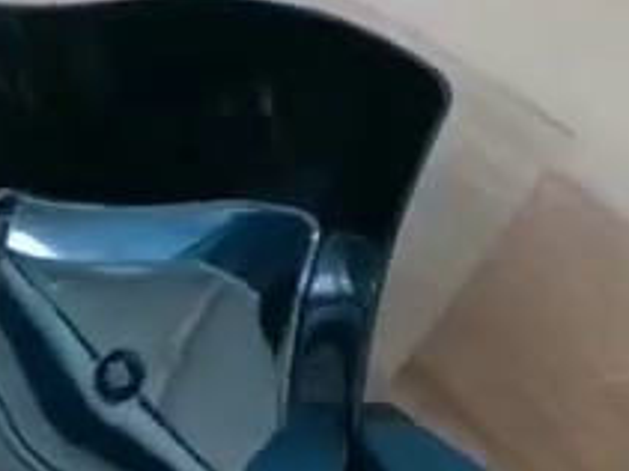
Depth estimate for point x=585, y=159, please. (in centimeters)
14 cm

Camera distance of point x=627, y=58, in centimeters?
14 cm

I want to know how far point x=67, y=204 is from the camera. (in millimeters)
131 mm

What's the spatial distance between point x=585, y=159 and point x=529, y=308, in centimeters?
2 cm

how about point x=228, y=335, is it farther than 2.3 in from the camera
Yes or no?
yes

